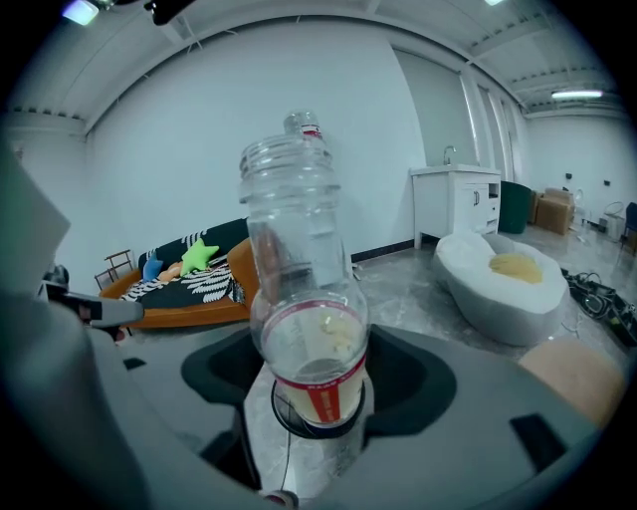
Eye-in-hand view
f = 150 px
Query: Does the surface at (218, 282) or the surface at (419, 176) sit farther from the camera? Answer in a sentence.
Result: Between the surface at (218, 282) and the surface at (419, 176), the object deeper in the scene is the surface at (419, 176).
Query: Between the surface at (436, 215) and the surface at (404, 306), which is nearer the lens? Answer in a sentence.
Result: Looking at the surface at (404, 306) and the surface at (436, 215), what sits nearer the lens is the surface at (404, 306).
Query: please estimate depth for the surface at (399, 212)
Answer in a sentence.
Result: The surface at (399, 212) has a depth from the camera of 1.318 m.
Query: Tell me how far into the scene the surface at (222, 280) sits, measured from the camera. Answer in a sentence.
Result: Judging by eye, the surface at (222, 280) is 0.713 m from the camera.
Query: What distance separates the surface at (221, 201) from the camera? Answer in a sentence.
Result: The camera is separated from the surface at (221, 201) by 1.087 m.
